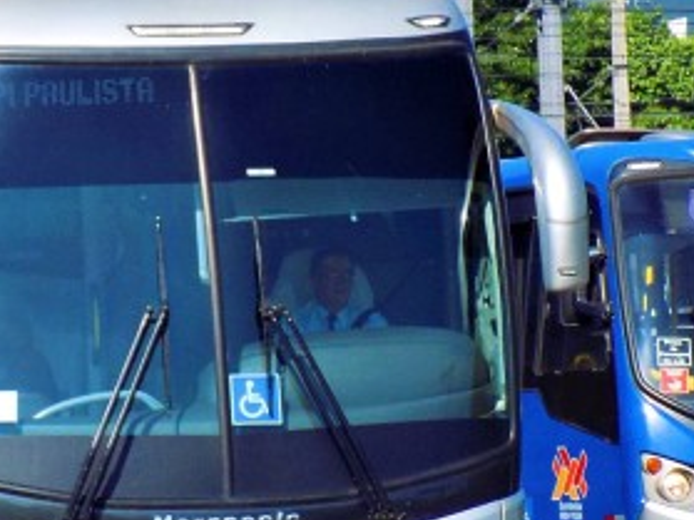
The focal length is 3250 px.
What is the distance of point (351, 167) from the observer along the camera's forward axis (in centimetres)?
1212

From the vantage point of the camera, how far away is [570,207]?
40.4ft

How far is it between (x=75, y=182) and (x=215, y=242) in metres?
0.58

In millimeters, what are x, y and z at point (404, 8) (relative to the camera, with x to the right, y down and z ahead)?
(219, -963, 12479)

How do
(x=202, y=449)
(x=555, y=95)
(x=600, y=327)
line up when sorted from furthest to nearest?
1. (x=555, y=95)
2. (x=600, y=327)
3. (x=202, y=449)

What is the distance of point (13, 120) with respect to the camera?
471 inches

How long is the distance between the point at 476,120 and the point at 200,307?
139 centimetres

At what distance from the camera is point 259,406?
38.4 ft

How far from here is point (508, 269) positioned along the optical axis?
12235 mm

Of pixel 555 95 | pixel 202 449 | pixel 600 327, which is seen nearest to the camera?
pixel 202 449

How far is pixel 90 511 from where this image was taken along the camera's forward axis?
11432 millimetres

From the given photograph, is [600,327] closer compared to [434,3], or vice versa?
[434,3]

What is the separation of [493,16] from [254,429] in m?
66.3

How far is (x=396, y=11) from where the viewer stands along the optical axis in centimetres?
1246

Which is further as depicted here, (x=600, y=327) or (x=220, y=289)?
(x=600, y=327)

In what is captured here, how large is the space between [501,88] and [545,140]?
67.4 metres

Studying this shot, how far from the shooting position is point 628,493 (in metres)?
16.4

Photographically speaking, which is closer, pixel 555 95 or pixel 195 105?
pixel 195 105

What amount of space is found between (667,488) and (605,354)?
850 millimetres

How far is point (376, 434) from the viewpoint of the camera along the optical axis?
11.8 m

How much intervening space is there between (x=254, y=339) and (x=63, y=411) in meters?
0.74

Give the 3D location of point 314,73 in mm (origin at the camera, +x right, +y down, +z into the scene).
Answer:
(-122, -701, 12233)

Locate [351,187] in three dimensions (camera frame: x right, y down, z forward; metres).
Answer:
(0.02, -0.27, 12.10)
